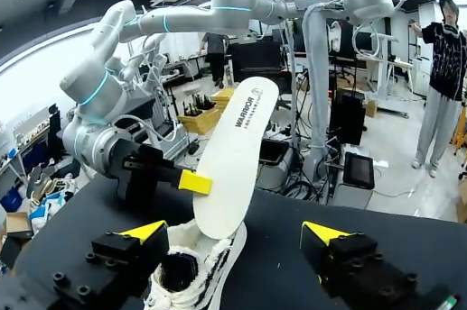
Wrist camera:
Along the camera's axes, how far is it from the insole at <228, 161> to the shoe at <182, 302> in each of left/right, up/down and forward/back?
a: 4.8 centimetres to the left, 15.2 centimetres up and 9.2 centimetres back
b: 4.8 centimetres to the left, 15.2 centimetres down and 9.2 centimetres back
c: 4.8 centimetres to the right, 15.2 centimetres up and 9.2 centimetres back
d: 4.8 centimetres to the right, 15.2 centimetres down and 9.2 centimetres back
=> b
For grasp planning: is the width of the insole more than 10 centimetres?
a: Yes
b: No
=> b
